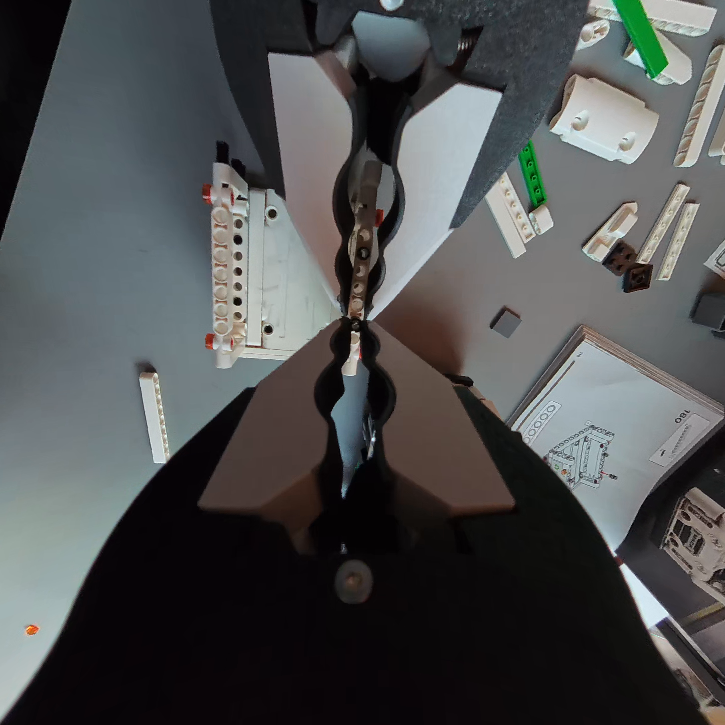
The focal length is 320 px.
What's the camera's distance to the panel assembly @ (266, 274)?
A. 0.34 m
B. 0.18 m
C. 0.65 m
B. 0.18 m

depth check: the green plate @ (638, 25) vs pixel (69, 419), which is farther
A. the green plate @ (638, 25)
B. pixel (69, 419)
B. pixel (69, 419)

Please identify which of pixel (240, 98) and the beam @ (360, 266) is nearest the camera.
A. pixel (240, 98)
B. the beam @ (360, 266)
A. pixel (240, 98)

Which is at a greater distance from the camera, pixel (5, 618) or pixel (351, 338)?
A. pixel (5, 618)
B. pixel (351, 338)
A. pixel (5, 618)

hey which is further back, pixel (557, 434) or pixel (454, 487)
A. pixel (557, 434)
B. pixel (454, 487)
A. pixel (557, 434)

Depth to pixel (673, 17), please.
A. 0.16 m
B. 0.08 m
A. 0.16 m

